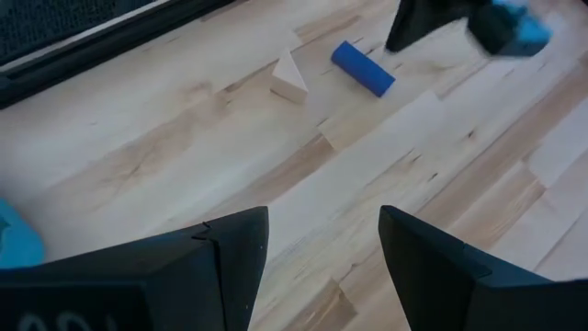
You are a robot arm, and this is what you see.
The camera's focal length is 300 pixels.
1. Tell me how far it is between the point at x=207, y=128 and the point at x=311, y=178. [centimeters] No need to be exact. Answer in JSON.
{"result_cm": 12}
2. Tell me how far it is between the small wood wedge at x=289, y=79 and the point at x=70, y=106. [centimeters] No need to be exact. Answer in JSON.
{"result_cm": 22}
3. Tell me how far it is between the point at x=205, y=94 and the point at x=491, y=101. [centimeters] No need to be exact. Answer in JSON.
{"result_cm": 35}
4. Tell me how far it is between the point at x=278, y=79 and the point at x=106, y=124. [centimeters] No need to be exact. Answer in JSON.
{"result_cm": 18}
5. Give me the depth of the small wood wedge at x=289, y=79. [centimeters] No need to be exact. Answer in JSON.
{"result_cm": 31}
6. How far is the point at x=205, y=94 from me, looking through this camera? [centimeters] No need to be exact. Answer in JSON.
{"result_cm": 32}
